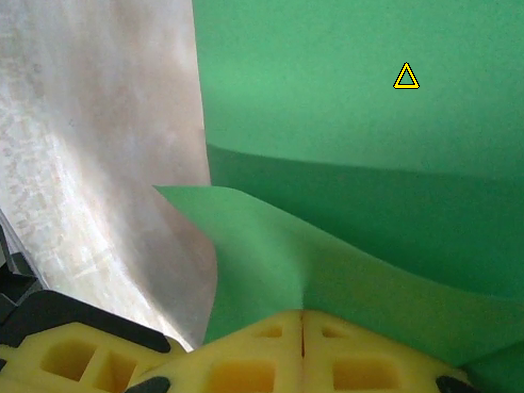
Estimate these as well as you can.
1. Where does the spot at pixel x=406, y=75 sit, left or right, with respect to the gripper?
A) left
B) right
B)
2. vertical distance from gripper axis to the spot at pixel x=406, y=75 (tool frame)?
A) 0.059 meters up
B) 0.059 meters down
A)
